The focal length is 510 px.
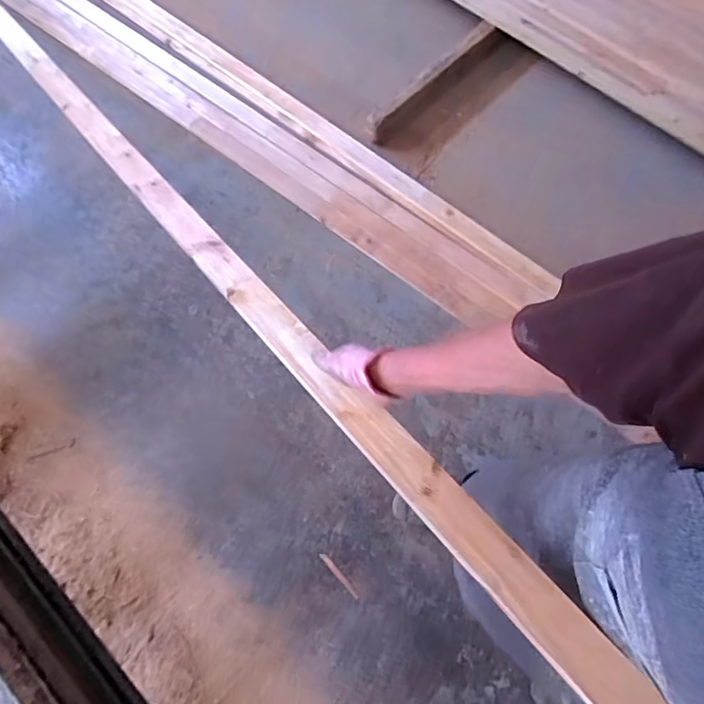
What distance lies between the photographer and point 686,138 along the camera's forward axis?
5.193 ft

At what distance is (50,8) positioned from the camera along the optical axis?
2.036 meters

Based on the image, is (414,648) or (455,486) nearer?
(455,486)

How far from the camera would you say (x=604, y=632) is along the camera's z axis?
0.533 meters

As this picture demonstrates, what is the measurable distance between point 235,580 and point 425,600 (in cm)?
47.1

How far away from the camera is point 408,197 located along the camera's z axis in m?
1.598

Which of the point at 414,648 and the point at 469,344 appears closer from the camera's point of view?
the point at 469,344

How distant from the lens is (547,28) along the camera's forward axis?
1642mm

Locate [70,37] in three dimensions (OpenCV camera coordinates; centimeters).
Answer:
(-107.9, -120.6, 195.0)

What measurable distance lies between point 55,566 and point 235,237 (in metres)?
1.027

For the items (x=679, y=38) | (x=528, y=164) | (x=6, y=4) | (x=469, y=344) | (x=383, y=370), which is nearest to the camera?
(x=469, y=344)

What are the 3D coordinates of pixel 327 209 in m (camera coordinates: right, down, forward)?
(-0.078, -0.446, 1.593)

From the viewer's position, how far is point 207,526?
1.304 meters

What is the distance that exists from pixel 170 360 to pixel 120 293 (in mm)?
293

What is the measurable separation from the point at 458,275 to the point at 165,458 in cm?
97.4

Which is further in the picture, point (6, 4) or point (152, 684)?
point (6, 4)

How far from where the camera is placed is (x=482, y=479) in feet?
4.381

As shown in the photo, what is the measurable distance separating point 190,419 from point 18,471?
0.471 m

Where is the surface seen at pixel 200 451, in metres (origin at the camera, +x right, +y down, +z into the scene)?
(-0.398, 0.262, 1.340)

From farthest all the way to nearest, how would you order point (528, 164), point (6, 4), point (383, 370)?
point (6, 4) → point (528, 164) → point (383, 370)

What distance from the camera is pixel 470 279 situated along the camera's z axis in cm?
151.7

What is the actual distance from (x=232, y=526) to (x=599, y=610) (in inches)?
38.02

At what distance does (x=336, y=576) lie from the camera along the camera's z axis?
1264 mm
